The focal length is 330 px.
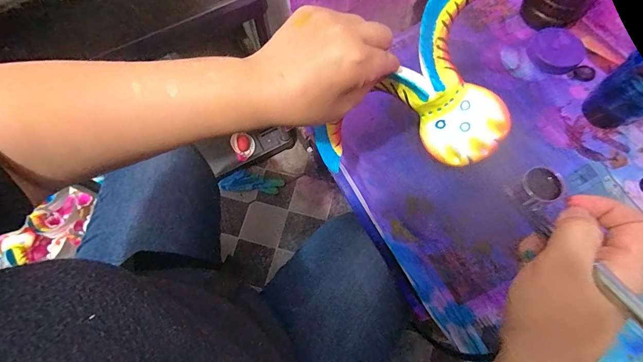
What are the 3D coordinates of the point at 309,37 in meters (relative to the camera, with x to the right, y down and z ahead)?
(-0.008, -0.097, 0.222)

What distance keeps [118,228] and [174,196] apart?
85 mm

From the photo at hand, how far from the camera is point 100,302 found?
198 millimetres

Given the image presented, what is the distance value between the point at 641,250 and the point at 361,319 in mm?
284

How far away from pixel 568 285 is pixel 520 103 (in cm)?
32.6

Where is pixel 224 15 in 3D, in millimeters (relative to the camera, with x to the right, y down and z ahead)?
(-147, -250, 497)

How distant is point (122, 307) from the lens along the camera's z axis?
0.20 meters

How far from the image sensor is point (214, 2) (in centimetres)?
49.5

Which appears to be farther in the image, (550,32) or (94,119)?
(550,32)

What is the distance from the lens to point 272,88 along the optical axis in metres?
0.23

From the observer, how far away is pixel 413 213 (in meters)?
0.39

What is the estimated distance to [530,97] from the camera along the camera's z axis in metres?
0.44

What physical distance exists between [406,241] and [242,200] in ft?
2.05

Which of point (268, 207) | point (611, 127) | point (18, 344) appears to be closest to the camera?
point (18, 344)

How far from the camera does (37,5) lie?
0.49 meters

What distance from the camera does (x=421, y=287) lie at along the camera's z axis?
37.5 cm

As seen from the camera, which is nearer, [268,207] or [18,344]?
[18,344]

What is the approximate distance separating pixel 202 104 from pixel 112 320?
0.14 m

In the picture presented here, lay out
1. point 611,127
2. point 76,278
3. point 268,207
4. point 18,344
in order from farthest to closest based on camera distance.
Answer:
point 268,207
point 611,127
point 76,278
point 18,344

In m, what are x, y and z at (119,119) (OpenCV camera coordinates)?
(-0.132, -0.040, 0.214)

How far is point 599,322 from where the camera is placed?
16.9 centimetres

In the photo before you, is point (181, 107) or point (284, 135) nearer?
point (181, 107)

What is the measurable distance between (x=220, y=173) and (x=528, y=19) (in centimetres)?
75.7
